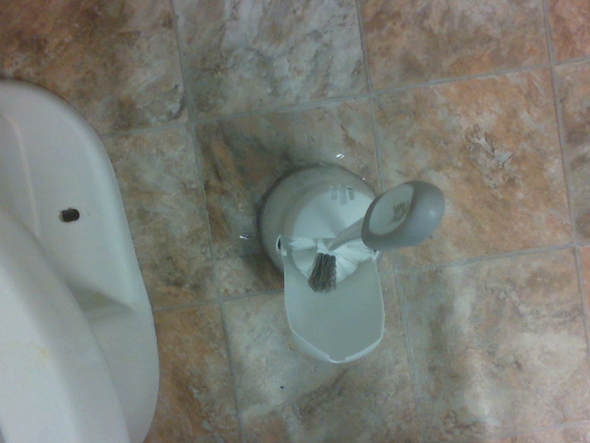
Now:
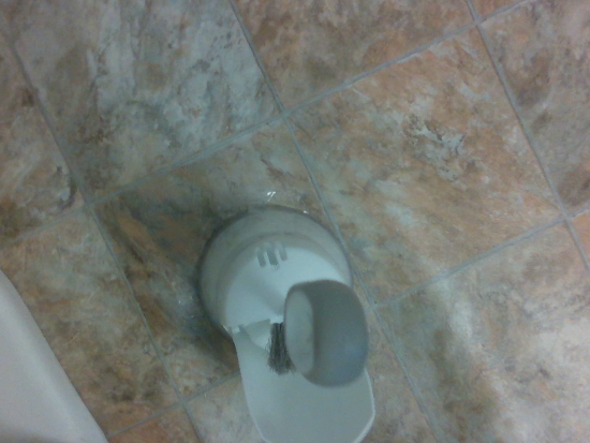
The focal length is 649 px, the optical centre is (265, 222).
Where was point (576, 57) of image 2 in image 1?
out of view
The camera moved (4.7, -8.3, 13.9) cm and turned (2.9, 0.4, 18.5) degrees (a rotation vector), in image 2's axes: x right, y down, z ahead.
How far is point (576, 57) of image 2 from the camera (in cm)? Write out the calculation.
In image 1: out of view, so can't triangulate
Depth by eye ~ 60.1 cm
